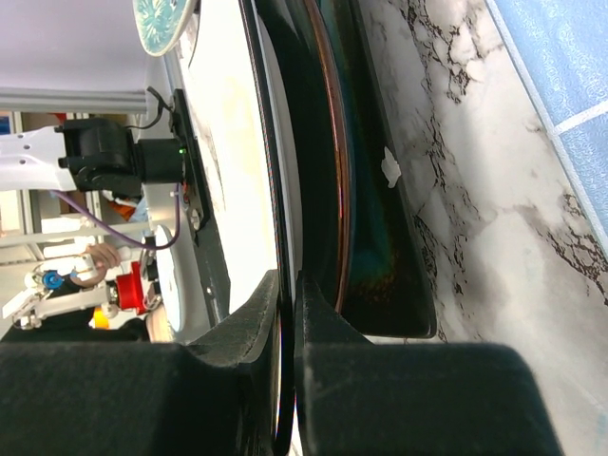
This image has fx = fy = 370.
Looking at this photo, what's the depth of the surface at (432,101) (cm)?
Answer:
Depth: 15.8cm.
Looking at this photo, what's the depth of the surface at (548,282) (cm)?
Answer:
Depth: 12.7cm.
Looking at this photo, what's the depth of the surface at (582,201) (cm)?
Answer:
Depth: 10.7cm.
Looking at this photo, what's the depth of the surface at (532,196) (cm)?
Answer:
Depth: 12.8cm.
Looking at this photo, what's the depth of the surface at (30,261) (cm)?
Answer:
Depth: 203.9cm.
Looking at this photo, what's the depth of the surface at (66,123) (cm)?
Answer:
Depth: 43.7cm.
